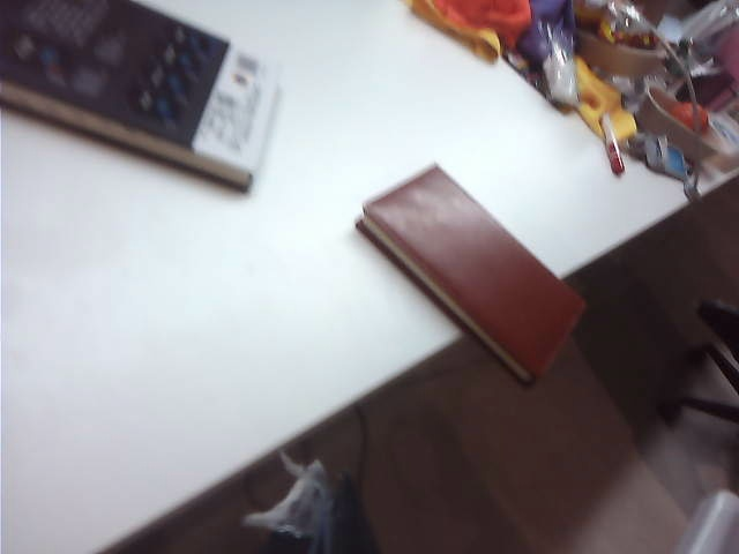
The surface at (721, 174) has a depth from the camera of 106.5 centimeters.
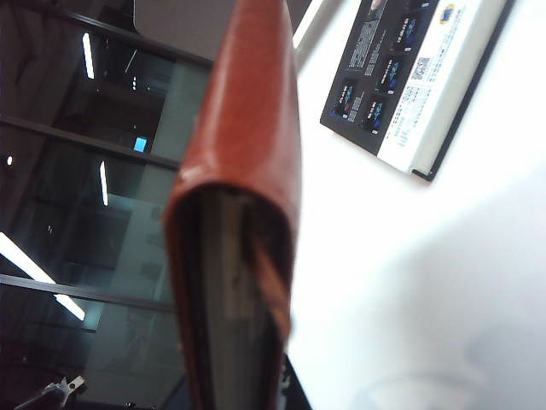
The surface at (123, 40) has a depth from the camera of 367.1 centimeters.
